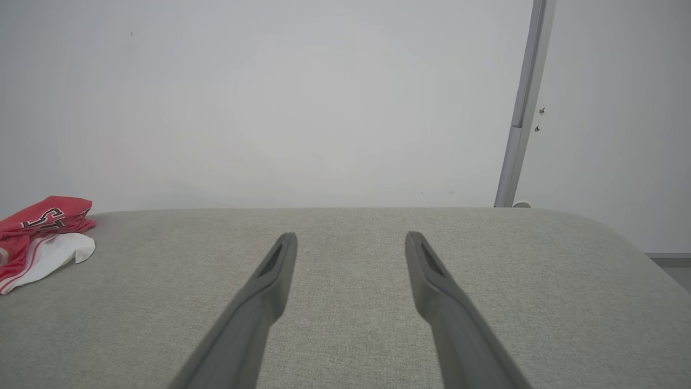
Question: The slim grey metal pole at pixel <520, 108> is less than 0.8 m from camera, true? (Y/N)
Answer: Y

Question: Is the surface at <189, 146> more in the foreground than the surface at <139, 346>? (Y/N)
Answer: N

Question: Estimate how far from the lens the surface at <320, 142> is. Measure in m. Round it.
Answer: 0.60 m

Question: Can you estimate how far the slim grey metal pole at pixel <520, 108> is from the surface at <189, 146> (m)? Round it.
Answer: 0.76 m

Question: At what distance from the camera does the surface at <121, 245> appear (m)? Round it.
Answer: 0.43 m

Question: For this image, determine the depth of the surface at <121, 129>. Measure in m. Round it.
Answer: 0.62 m

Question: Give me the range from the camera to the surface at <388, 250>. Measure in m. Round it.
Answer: 0.35 m

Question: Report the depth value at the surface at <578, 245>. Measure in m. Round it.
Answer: 0.35 m

